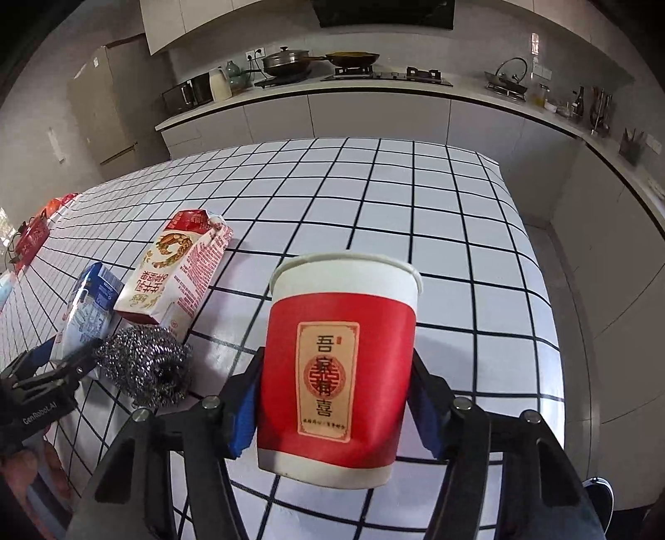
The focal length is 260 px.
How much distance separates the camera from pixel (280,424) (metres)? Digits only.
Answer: 0.078
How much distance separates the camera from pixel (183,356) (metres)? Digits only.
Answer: 0.119
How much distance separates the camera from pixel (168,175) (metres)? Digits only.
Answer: 0.353
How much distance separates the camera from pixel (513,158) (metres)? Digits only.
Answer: 1.060
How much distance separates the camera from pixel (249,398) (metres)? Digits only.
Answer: 0.081
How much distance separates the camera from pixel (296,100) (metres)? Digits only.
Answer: 1.145
